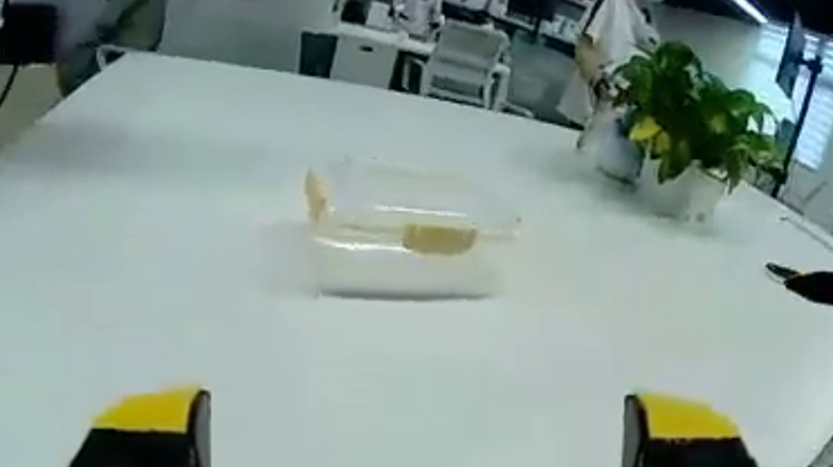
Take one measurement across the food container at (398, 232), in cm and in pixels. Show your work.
True size ≈ 16.8 cm
Opposite edges: (310, 226), (514, 239)
Apparent size = √((514 − 310)² + (239 − 226)²) = 204 px
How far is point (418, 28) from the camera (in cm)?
429.6
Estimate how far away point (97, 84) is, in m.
0.69
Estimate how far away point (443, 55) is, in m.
2.99
